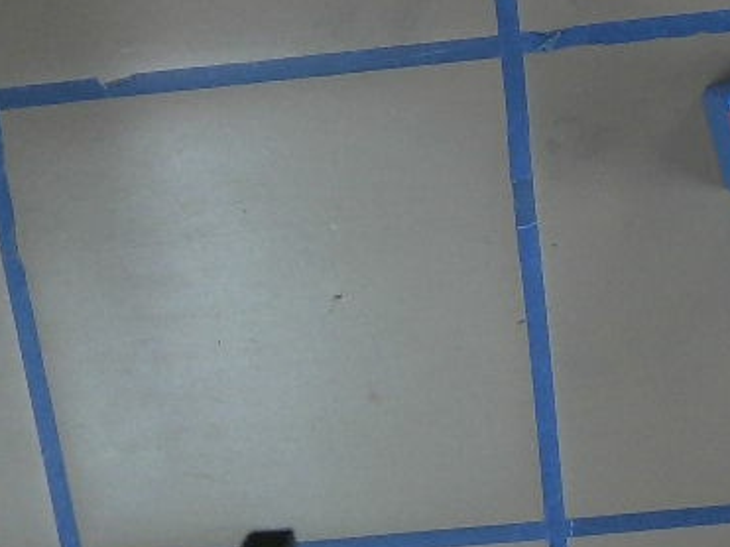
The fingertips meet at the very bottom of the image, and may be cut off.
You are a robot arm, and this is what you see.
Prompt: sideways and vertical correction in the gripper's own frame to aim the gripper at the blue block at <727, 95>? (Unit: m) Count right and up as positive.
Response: 0.080, 0.082

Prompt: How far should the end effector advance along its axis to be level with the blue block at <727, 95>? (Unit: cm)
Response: 22.6

